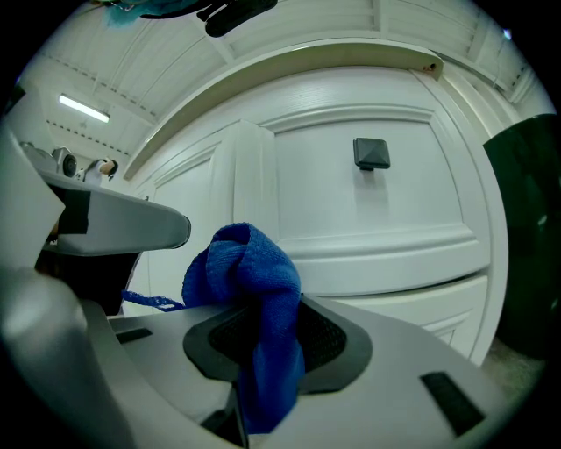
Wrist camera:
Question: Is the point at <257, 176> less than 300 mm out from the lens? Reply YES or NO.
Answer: YES

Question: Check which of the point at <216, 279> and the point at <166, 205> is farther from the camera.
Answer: the point at <166, 205>

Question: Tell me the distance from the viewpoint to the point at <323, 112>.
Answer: about 117 mm

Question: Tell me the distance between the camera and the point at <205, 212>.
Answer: about 160 mm

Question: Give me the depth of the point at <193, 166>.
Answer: about 186 mm

